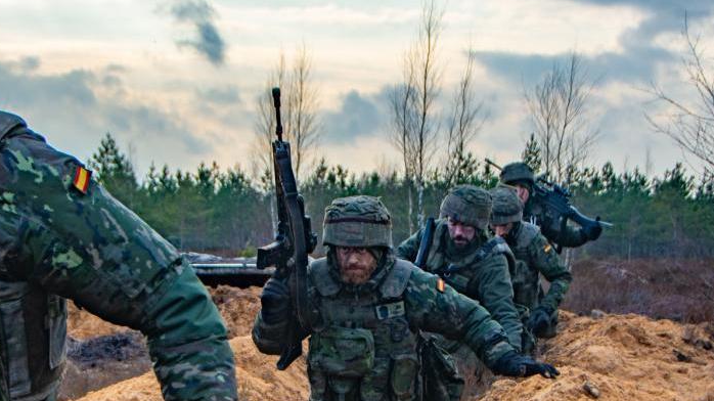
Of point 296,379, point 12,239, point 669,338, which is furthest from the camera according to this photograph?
point 669,338

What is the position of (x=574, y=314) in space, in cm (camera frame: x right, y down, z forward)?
(366, 194, 1886)

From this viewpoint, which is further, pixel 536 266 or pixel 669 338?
pixel 669 338

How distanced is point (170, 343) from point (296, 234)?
3.86 metres

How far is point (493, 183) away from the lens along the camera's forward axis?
41.8m

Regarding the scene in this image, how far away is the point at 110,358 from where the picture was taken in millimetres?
14298

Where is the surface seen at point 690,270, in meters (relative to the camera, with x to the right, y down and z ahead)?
(10.16, 2.16, 34.46)

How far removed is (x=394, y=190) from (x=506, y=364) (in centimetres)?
4503

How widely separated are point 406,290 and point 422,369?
65cm

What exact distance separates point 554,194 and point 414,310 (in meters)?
7.42

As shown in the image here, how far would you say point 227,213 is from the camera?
68.4m

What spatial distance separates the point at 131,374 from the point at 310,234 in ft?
23.3

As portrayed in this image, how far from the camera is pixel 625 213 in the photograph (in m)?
62.8

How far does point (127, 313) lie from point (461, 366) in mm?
8771

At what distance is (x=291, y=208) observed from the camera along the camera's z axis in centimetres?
669

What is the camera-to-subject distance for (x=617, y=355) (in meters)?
13.3

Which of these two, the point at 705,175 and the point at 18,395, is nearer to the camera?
the point at 18,395

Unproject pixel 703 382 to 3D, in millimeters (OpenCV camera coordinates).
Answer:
(3708, 1959, 12108)

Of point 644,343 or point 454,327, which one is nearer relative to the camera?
point 454,327

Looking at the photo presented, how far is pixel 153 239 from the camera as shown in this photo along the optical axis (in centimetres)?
300

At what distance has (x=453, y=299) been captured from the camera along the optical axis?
23.5ft

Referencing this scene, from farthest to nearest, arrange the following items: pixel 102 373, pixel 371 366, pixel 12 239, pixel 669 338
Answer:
pixel 669 338, pixel 102 373, pixel 371 366, pixel 12 239

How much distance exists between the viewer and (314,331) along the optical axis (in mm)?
7261
